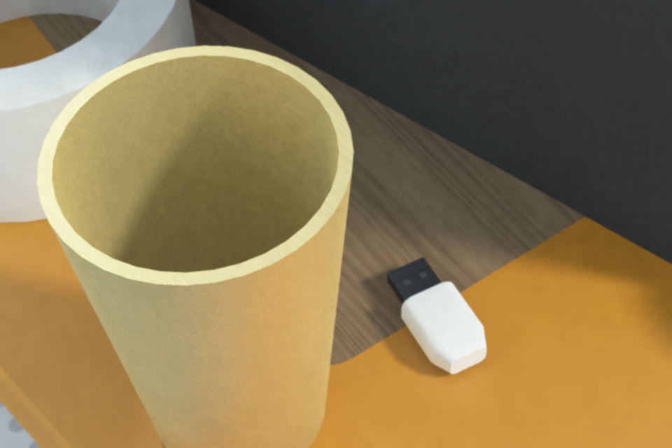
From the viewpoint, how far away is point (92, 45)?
0.37 metres

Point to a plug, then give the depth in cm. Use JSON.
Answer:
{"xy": [438, 317], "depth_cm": 35.1}

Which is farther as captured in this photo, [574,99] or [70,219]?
[574,99]

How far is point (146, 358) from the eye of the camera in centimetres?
28.1

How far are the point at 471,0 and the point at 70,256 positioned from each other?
0.482ft

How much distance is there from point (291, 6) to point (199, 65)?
0.13 m

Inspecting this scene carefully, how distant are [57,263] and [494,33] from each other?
0.14 meters

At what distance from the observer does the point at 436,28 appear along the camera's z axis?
0.37 meters

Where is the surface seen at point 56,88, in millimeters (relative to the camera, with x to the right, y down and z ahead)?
(-77, -38, 357)

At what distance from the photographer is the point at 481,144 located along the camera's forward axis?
0.39 meters

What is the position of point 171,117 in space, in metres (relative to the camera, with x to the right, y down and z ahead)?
(-0.038, -0.025, 0.298)

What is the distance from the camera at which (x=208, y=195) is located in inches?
12.51

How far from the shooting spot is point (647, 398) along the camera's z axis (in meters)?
0.34

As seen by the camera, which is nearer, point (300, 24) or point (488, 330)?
point (488, 330)

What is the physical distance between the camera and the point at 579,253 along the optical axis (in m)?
0.38

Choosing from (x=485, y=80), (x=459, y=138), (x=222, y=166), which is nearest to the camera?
(x=222, y=166)

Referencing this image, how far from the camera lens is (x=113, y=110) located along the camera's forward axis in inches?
11.30

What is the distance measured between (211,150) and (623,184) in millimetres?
124
